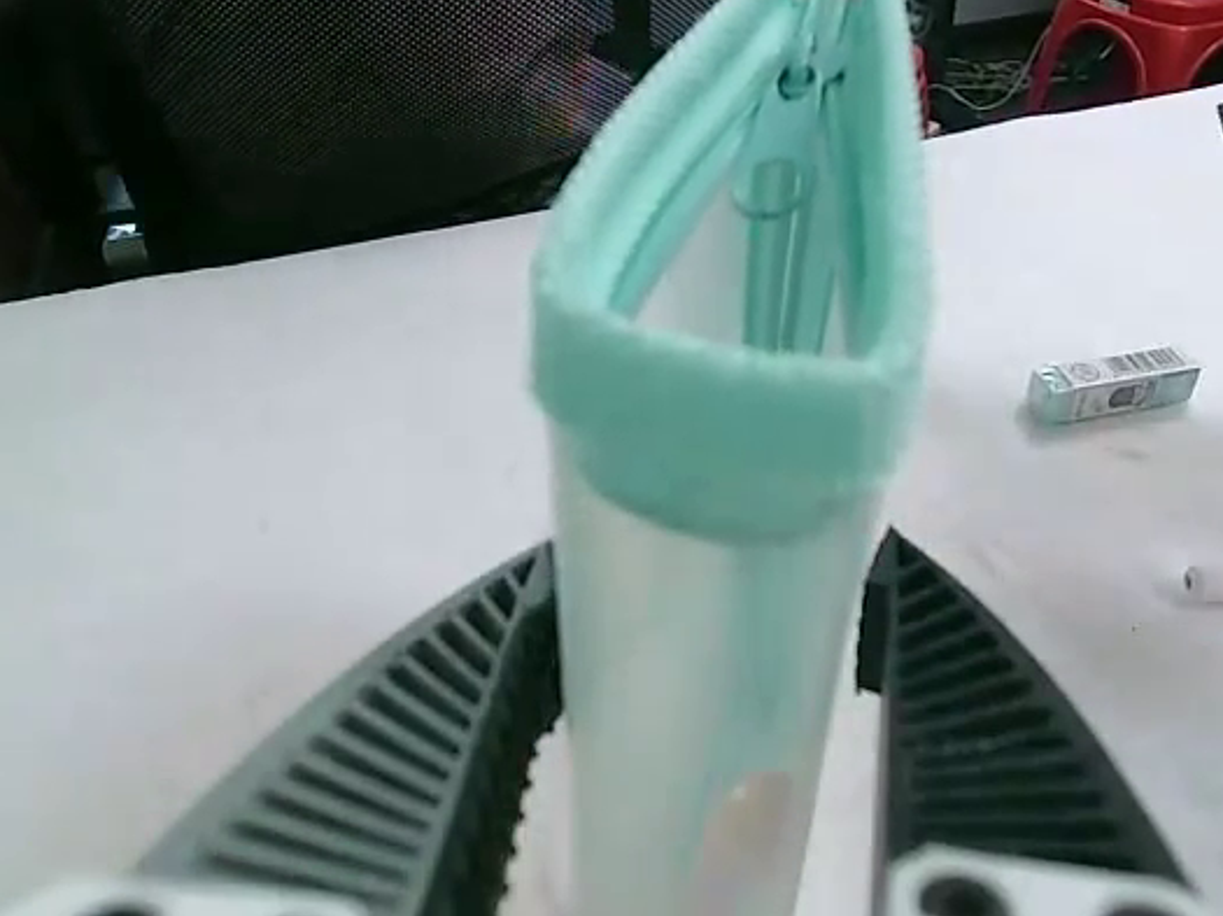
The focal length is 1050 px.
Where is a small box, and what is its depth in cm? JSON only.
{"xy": [1149, 378], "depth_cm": 37.6}
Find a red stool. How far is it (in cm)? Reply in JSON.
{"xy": [1170, 29], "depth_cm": 135.1}
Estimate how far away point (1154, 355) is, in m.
0.38
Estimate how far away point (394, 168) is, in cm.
66.3
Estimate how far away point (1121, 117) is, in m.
0.58
